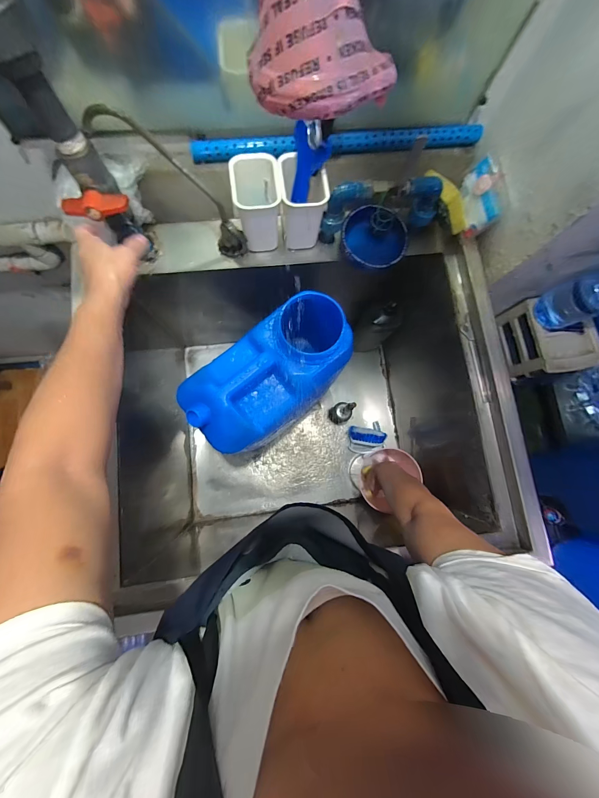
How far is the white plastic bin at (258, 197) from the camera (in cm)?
48.5
